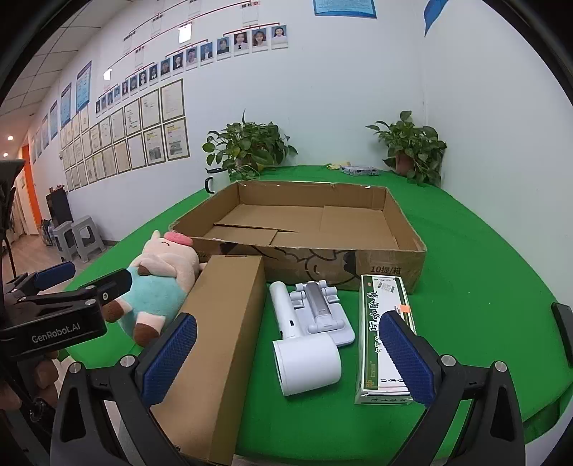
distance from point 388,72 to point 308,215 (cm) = 137
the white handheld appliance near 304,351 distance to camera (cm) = 18
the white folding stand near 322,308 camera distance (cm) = 27
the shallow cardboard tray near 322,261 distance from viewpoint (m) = 0.31
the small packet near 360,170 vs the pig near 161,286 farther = small packet
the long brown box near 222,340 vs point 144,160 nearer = long brown box near 222,340
